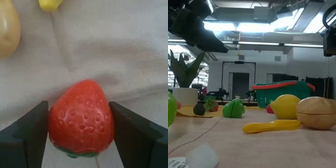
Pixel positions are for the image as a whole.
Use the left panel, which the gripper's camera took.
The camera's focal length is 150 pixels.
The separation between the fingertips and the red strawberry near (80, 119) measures 2.2 cm.
